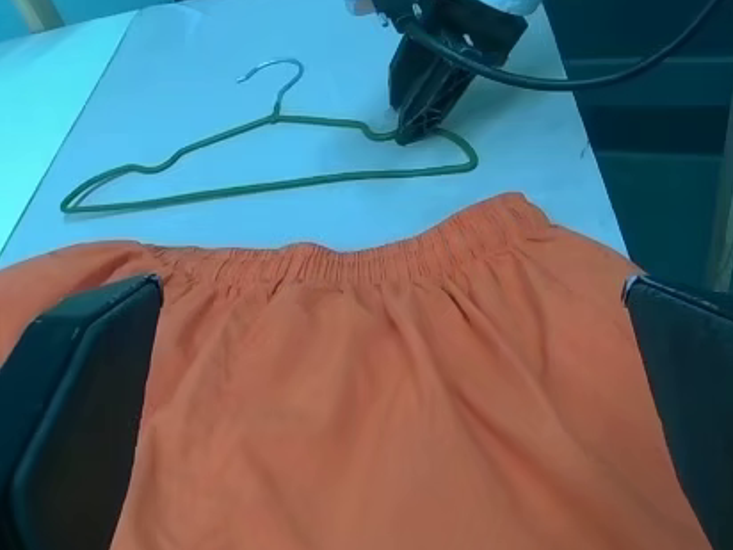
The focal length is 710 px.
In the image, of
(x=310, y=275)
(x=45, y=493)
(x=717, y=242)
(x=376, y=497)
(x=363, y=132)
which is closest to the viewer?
(x=45, y=493)

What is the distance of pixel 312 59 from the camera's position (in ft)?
1.801

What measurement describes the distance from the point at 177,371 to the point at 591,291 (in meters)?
0.184

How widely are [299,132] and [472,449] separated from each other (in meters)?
0.282

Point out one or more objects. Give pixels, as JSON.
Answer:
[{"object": "wire hanger", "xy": [273, 161]}]

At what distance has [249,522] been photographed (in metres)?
0.259

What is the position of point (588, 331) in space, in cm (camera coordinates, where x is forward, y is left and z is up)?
(28.4, -8.7, -2.3)

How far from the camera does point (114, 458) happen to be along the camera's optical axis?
0.083 metres

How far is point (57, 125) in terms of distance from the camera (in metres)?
0.564

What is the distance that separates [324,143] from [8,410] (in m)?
0.407

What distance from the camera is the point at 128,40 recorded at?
2.191 feet

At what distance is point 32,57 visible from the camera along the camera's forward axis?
69.4cm

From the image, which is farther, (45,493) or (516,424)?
(516,424)

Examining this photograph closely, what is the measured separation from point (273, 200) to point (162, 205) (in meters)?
0.078

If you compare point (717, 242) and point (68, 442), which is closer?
point (68, 442)

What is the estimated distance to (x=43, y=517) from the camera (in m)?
0.064

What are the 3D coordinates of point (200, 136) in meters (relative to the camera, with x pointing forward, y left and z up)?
(0.503, 0.123, 0.102)

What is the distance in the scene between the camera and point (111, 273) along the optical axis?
357mm
